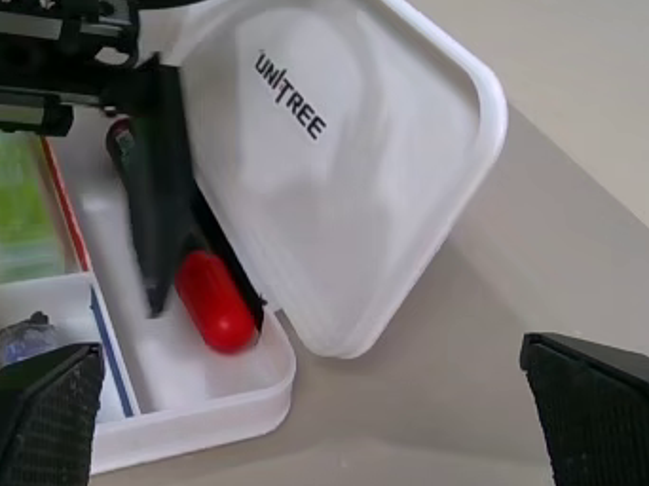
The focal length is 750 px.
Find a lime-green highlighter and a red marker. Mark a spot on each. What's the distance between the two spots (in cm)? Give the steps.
Lime-green highlighter: at (23, 249), depth ~ 23.6 cm
Red marker: at (221, 316), depth ~ 22.6 cm
Offset in the image plane ~ 6.6 cm
Depth offset = 23.6 - 22.6 = 1.0 cm
Total distance = sqrt(offset in the image plane**2 + depth offset**2) = sqrt(6.6**2 + 1.0**2) = 6.7 cm
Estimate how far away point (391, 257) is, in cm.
19.5
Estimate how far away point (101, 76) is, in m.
0.207
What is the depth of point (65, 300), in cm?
22.7
